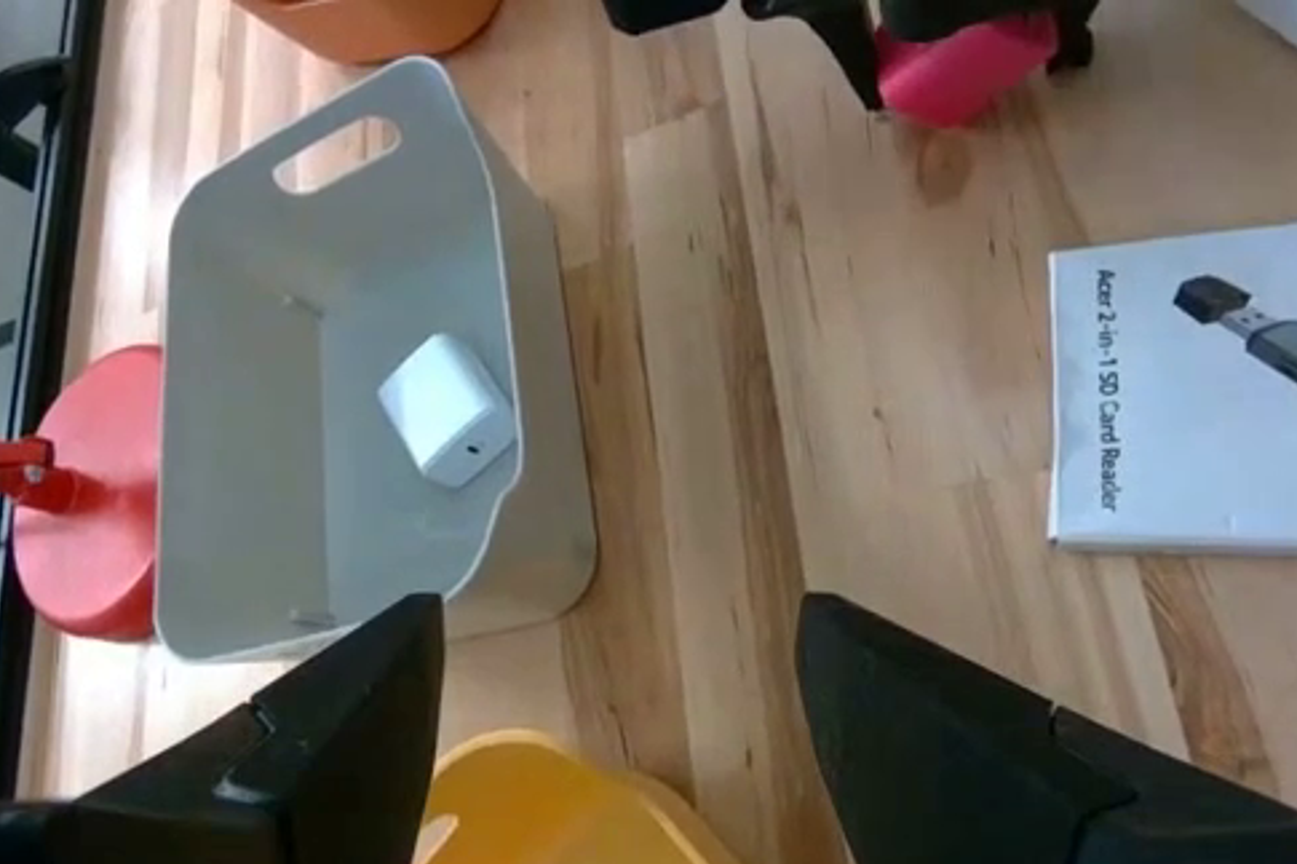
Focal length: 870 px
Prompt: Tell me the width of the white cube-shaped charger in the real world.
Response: 42 millimetres.

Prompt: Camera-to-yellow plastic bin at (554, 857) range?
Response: 284 millimetres.

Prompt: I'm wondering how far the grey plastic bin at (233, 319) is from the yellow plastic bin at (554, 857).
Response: 248 millimetres.

